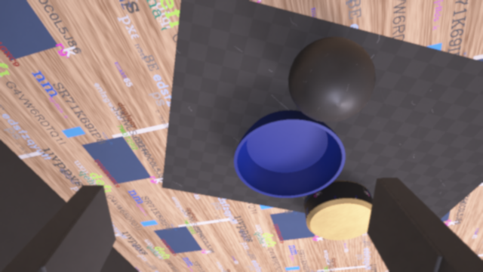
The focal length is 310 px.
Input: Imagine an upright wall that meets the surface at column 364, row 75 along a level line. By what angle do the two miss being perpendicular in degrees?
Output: 48°
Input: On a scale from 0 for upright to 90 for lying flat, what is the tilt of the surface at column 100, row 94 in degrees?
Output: 90°
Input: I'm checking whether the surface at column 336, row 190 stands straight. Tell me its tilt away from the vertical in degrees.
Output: 0°
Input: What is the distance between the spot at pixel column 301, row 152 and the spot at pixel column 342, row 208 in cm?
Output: 8.4 cm
